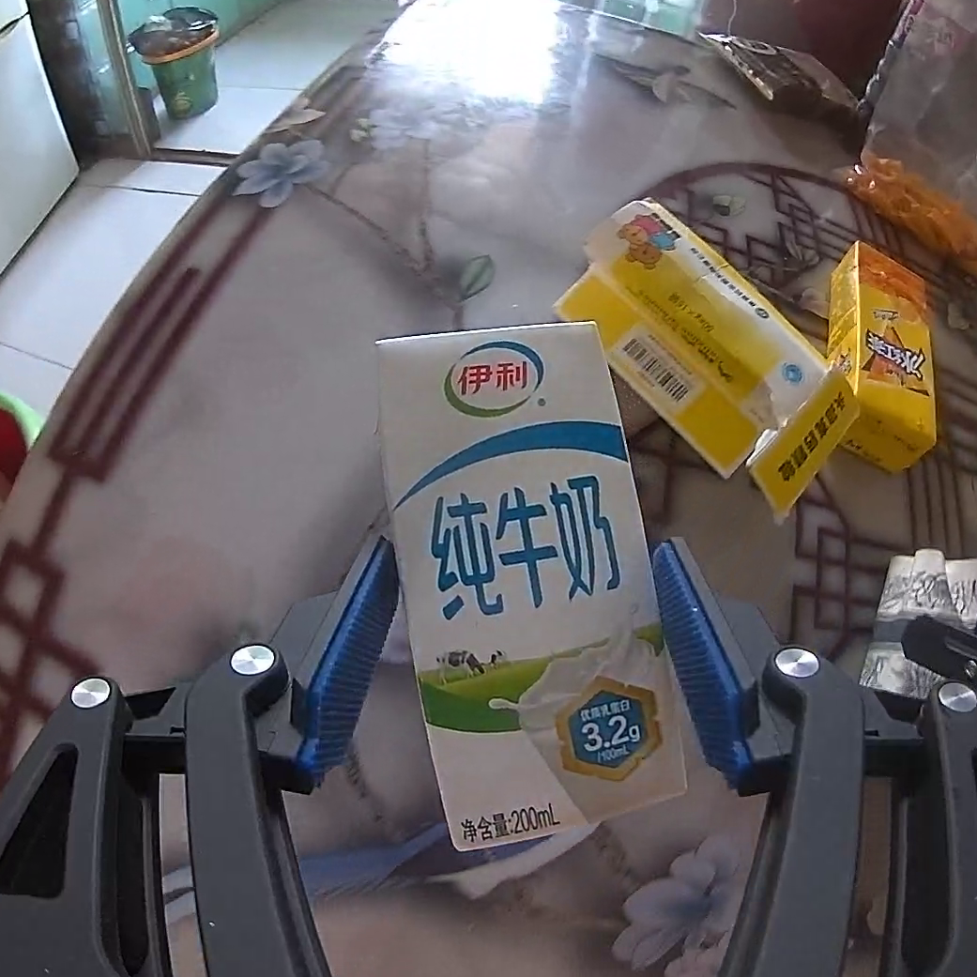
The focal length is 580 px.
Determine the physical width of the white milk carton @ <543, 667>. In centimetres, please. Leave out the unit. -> 5.2
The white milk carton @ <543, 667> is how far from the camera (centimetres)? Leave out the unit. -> 10.7
